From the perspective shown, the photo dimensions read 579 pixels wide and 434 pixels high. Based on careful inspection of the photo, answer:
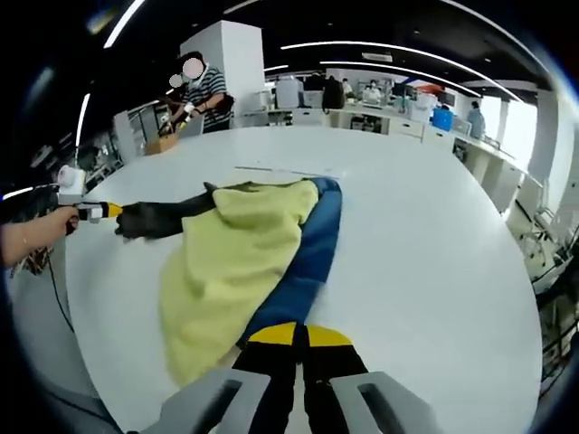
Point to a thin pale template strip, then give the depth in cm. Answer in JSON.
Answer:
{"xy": [280, 170], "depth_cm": 44.6}

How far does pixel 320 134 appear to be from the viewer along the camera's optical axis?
29.25 inches

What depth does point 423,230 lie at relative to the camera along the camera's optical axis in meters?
0.259

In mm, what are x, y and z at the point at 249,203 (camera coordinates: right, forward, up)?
(-71, 273, 45)

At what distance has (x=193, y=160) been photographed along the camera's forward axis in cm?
63.0

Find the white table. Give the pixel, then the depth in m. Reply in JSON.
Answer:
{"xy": [425, 244], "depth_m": 0.235}

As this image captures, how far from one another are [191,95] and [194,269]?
1679 millimetres

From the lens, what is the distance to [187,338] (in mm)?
142

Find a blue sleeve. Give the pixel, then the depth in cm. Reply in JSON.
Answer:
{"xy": [303, 262], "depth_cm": 21.0}

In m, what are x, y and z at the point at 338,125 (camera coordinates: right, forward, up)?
(0.635, 2.558, 1.682)

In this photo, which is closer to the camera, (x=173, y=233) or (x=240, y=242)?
(x=240, y=242)

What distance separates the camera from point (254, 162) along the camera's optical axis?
0.508 m

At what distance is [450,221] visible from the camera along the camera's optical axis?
271 mm

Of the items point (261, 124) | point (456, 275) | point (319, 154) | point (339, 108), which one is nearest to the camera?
point (456, 275)

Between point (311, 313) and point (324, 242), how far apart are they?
0.296 ft

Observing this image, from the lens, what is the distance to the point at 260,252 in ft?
0.709

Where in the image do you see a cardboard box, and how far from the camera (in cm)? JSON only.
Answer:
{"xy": [163, 143], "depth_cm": 95.3}

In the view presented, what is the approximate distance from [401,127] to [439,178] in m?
1.737

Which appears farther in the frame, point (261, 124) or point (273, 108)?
point (261, 124)

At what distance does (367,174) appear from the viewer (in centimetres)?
41.3

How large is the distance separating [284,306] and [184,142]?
1403 millimetres

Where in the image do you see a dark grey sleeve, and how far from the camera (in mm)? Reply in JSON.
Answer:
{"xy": [163, 218], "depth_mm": 300}
